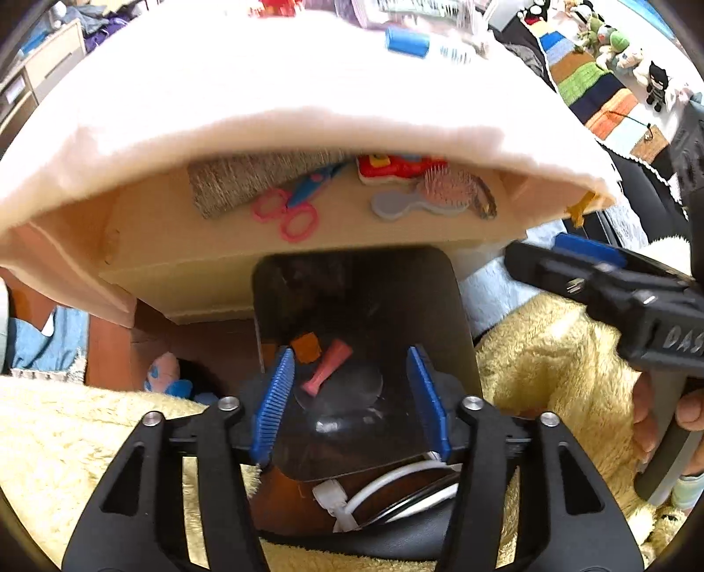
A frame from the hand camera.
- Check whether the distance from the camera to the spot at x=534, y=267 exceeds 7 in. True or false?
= False
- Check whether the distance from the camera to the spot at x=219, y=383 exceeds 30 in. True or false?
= False
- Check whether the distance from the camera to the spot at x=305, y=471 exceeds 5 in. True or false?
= True
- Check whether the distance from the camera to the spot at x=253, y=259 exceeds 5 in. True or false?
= True
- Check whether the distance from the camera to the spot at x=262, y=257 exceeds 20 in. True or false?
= False
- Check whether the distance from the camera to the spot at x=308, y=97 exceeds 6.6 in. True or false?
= False
